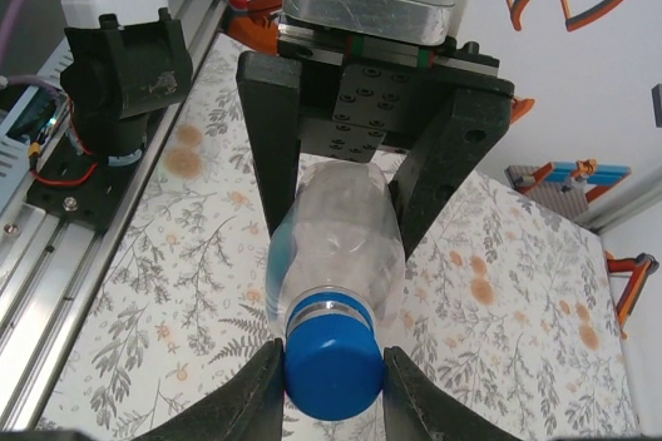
the blue bottle cap at [332, 366] long side: 0.041 m.
viewer distance to the blue bottle cap at [332, 366]: 0.138 m.
the blue bottle cap at [332, 366] span across: 0.027 m.
